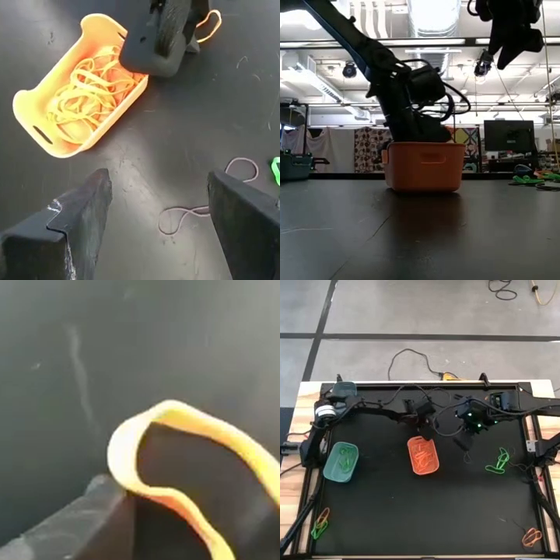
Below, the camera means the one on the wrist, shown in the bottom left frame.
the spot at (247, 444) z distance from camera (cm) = 9.8
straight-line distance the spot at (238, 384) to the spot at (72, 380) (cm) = 3.3
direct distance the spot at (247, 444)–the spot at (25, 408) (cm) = 4.4
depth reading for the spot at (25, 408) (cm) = 10.1
